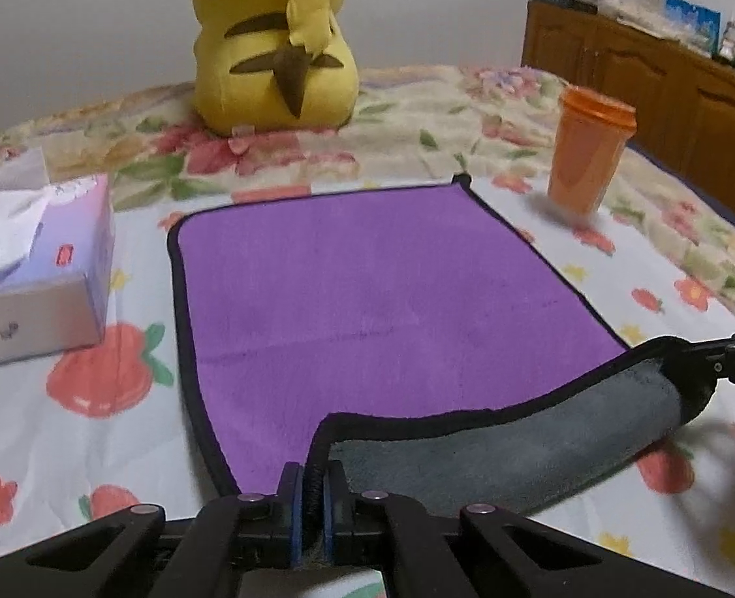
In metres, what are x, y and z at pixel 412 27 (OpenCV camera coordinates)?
(0.192, -1.026, 1.628)

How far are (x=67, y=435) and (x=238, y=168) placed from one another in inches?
15.85

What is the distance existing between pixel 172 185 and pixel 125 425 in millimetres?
356

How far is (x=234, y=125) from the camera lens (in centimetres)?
61.3

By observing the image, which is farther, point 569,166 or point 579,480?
point 569,166

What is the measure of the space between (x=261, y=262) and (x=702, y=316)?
15.48 inches

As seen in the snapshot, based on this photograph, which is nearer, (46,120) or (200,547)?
(200,547)

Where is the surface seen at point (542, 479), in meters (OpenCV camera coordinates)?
(0.081, 0.079, 0.201)

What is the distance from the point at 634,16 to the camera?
1255mm

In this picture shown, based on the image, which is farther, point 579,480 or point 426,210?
point 426,210

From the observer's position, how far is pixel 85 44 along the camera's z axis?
1210 millimetres

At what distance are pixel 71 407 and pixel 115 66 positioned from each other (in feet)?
4.908

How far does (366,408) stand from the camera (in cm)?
25.3

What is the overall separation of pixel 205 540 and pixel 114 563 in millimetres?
18

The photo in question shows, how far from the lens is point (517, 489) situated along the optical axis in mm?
193

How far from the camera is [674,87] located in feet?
3.897

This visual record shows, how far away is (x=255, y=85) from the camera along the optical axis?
1.894ft

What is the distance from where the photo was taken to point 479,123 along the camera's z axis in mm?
770

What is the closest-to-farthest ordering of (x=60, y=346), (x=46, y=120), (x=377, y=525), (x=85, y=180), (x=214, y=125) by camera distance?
(x=377, y=525) → (x=60, y=346) → (x=85, y=180) → (x=214, y=125) → (x=46, y=120)

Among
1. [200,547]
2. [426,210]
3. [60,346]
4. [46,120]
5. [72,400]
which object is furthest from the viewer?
[46,120]

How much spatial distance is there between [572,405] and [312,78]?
532 mm

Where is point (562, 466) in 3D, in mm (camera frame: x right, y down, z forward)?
(95, 76, 208)

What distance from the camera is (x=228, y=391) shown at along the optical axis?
250 mm
